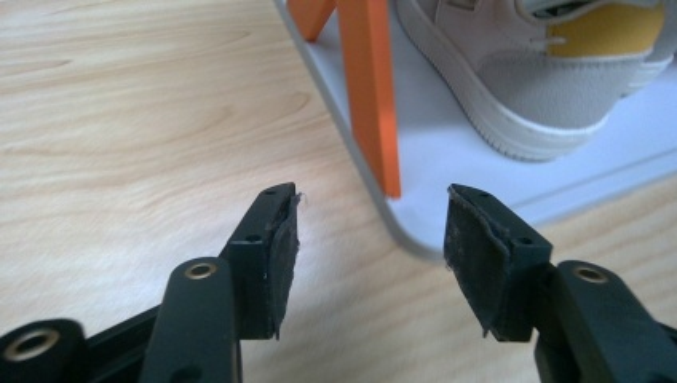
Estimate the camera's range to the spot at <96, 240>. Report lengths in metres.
roughly 0.137 m
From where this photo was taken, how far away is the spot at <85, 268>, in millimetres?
roughly 130 mm
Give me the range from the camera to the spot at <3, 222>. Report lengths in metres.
roughly 0.137 m
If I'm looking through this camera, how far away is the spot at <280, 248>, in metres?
roughly 0.084 m
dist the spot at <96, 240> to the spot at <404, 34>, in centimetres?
roughly 19.5 cm
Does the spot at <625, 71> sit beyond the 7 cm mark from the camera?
yes
